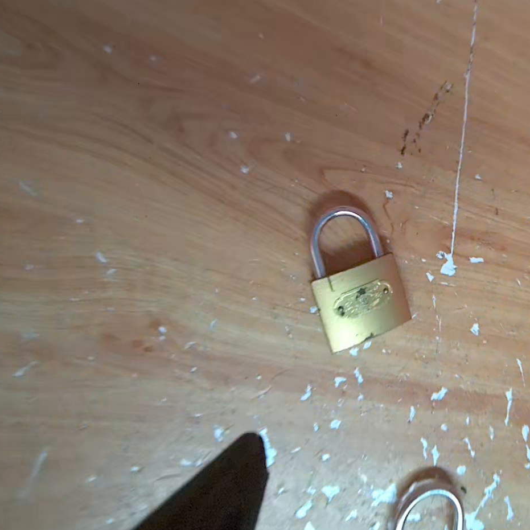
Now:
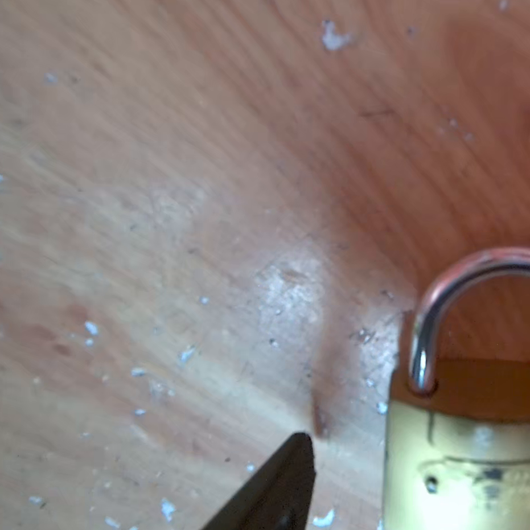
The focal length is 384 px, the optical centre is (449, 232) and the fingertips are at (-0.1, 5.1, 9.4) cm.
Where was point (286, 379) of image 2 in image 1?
[264, 315]
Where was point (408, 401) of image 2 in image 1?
[317, 279]
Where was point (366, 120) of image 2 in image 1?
[266, 192]
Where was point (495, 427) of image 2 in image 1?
[350, 270]
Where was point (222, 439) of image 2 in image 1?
[240, 366]
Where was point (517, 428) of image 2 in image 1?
[362, 266]
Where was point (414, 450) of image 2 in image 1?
[328, 299]
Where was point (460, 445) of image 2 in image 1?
[344, 284]
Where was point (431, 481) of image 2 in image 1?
[340, 308]
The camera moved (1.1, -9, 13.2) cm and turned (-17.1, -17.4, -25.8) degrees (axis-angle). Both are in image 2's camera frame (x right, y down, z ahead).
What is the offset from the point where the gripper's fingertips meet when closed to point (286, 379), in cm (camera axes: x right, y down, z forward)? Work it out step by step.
Same point in image 1: (264, 315)
Lens distortion: small
With the camera's turn undone = (264, 315) rotated by (17.1, 17.4, 25.8) degrees = (398, 143)
Parallax in y = 143 - 379 = -236 px
Pixels from centre = 143 - 232 = -89 px
Depth = (focal length × move down - pixels from centre × move ahead) / parallax = (384 × (-9) - (-89) × 13.2) / (-236) = (-3456 - (-1174.8)) / (-236) = -2281.2 / (-236) = 9.7 cm
Right of the camera ≈ -4.1 cm
Down from the camera ≈ 3.5 cm
Offset = (right, down, depth) - fingertips = (-4.1, 3.5, 9.7) - (-0.1, 5.1, 9.4) = (-4.0, -1.6, 0.3) cm
Between the fingers? maybe
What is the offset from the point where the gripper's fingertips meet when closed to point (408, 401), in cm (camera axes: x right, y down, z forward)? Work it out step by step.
Same point in image 1: (317, 279)
Lens distortion: small
With the camera's turn undone = (317, 279) rotated by (17.1, 17.4, 25.8) degrees = (452, 132)
Parallax in y = 132 - 401 = -269 px
Pixels from centre = 132 - 232 = -100 px
Depth = (focal length × move down - pixels from centre × move ahead) / parallax = (384 × (-9) - (-100) × 13.2) / (-269) = (-3456 - (-1320)) / (-269) = -2136 / (-269) = 7.9 cm
Right of the camera ≈ -0.8 cm
Down from the camera ≈ 3.3 cm
Offset = (right, down, depth) - fingertips = (-0.8, 3.3, 7.9) - (-0.1, 5.1, 9.4) = (-0.7, -1.8, -1.5) cm
Between the fingers? no
